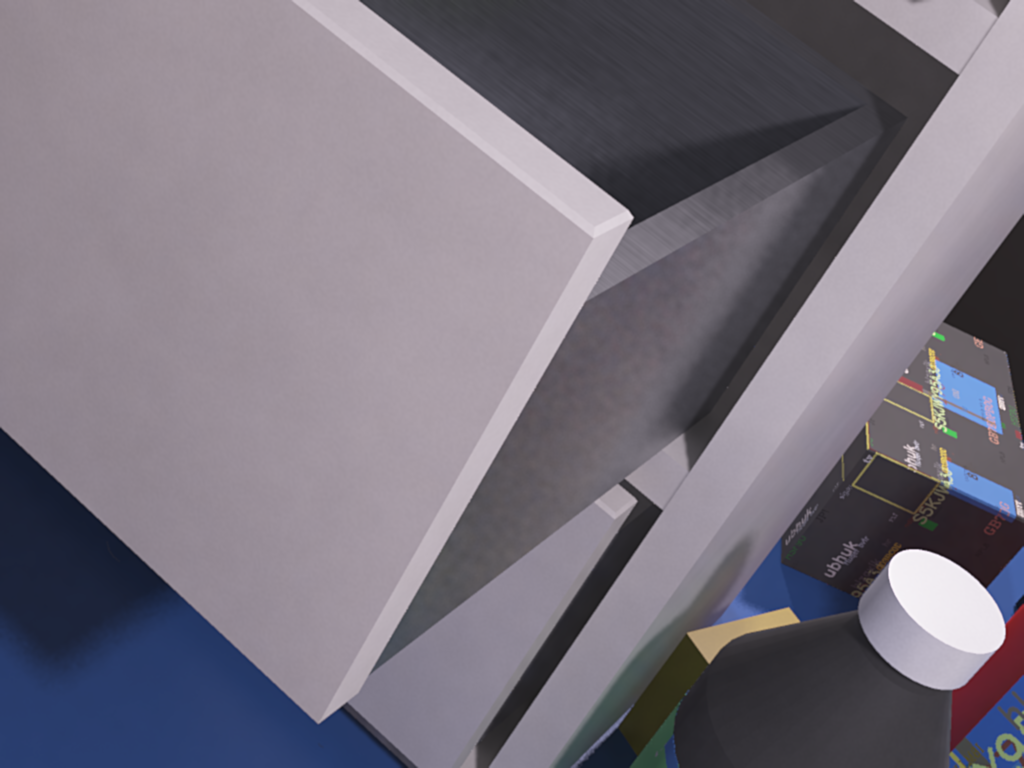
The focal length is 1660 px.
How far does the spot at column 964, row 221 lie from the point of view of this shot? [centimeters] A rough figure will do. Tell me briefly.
39 centimeters or so.

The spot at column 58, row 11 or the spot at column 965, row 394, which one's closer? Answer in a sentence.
The spot at column 58, row 11 is closest.

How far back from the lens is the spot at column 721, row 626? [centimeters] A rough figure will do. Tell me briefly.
Approximately 53 centimeters.

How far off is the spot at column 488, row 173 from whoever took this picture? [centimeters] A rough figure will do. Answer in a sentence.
It's roughly 24 centimeters from the lens.

